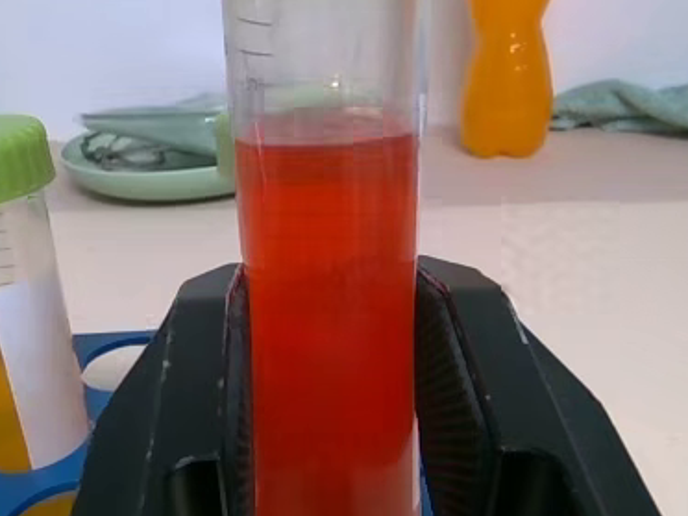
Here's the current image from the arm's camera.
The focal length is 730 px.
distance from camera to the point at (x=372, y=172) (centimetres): 8.6
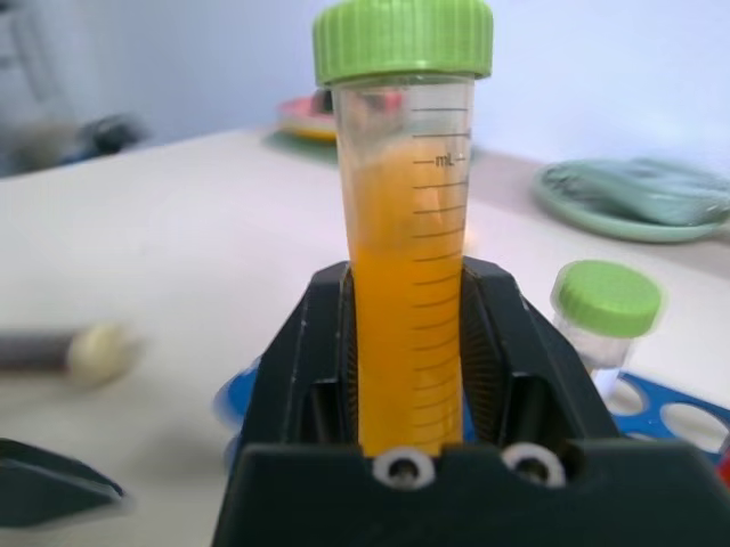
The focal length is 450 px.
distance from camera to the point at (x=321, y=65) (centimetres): 7.9
